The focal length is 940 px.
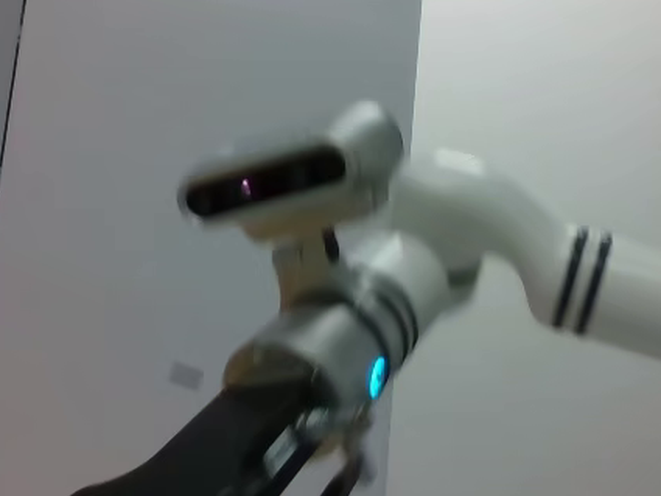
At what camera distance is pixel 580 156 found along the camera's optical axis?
9.018 ft

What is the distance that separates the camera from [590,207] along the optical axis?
2718 millimetres

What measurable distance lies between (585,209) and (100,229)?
80.51 inches

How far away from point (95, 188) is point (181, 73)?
141mm

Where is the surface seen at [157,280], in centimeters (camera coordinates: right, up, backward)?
(-16.6, -3.1, -90.3)

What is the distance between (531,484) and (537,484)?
0.053 ft

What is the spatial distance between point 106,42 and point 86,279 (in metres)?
0.233

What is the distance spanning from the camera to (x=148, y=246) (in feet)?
2.971

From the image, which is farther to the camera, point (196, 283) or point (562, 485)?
point (562, 485)

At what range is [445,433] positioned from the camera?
253.6 centimetres

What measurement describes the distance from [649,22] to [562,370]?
1.089 meters

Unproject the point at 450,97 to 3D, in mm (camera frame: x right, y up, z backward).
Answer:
(349, 441, -2774)

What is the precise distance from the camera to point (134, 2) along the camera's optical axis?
3.043ft

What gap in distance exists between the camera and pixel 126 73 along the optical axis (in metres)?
0.920

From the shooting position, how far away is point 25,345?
885 millimetres

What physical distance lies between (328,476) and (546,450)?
5.762 feet

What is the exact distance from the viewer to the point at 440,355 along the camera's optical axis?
101.40 inches

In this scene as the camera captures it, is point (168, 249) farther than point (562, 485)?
No

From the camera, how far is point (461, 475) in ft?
8.267

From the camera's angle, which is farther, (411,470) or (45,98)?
(411,470)

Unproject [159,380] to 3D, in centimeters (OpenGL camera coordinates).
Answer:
(-16.2, -12.5, -89.4)
